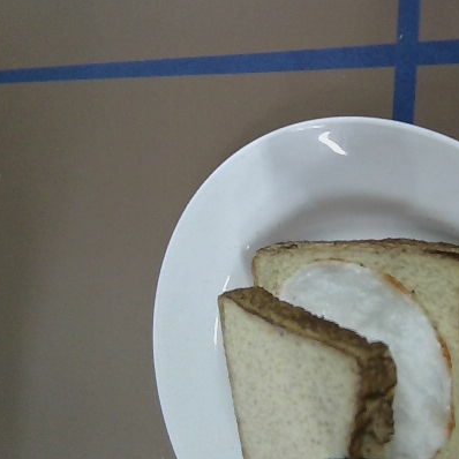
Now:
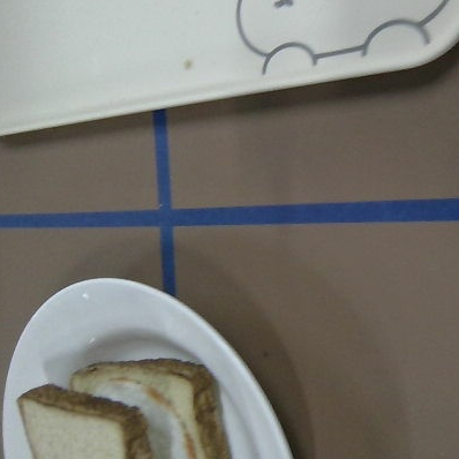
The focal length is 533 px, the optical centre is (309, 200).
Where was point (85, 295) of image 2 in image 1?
[300, 145]
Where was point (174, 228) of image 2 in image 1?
[418, 69]
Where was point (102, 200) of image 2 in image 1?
[304, 34]
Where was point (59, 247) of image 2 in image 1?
[231, 99]
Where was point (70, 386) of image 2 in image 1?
[251, 269]
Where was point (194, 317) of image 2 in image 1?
out of view
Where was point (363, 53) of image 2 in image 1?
out of view
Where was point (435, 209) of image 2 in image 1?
out of view
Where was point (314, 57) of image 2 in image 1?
out of view
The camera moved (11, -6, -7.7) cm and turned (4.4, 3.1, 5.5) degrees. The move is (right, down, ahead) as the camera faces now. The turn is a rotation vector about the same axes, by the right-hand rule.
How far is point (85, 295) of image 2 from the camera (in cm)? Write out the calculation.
Same point in image 1: (300, 145)
Lens distortion: small
Without the rotation = (300, 145) rotated by (-4.4, -3.1, -5.5) degrees = (268, 188)
Shift in x = 268 − 85 = 183 px
Pixels from centre = 268 − 309 = -41 px
Depth = (focal length × move right − pixels from centre × move ahead) / shift = (533 × 11 − (-41) × (-7.7)) / 183 = (5863 − 315.7) / 183 = 5547.3 / 183 = 30.3 cm
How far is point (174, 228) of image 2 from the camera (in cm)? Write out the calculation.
Same point in image 1: (418, 69)
Lens distortion: small
Without the rotation = (418, 69) rotated by (-4.4, -3.1, -5.5) degrees = (376, 104)
Shift in x = 376 − 174 = 202 px
Pixels from centre = 376 − 309 = 67 px
Depth = (focal length × move right − pixels from centre × move ahead) / shift = (533 × 11 − 67 × (-7.7)) / 202 = (5863 − (-515.9)) / 202 = 6378.9 / 202 = 31.6 cm
